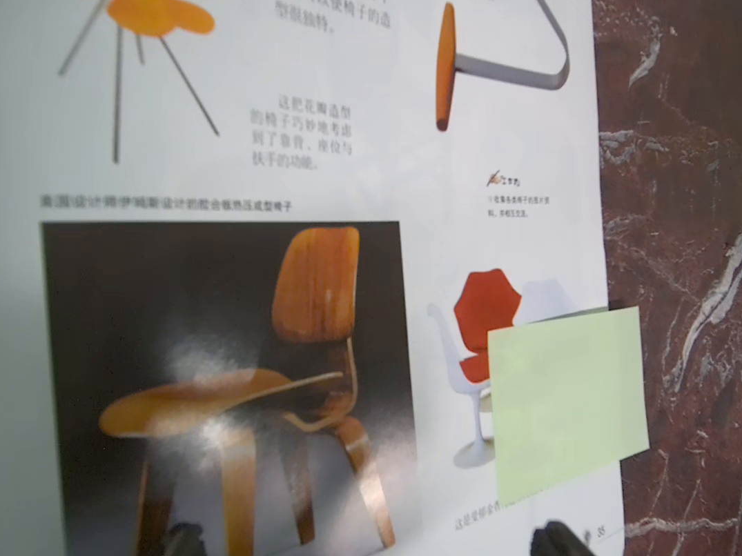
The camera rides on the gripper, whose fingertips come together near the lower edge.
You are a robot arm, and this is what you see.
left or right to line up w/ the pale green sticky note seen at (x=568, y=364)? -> Right.
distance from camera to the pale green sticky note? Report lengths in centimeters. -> 16.2 cm.
